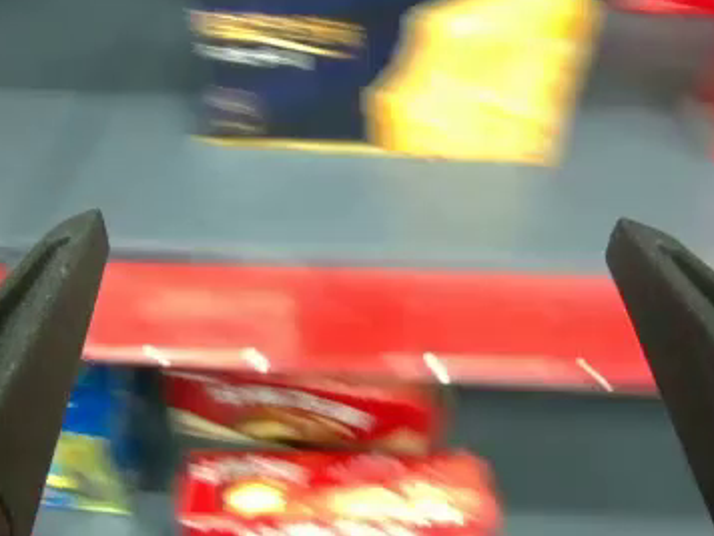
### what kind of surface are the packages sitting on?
grey shelves

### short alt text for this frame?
Blurry wrist-cam view of packaged goods

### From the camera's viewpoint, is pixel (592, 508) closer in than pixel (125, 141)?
No

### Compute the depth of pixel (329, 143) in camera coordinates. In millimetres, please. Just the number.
320

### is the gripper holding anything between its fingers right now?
No, there's nothing gripped between the fingers.

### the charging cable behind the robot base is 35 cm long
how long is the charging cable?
35 cm

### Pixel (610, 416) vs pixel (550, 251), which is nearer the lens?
pixel (550, 251)

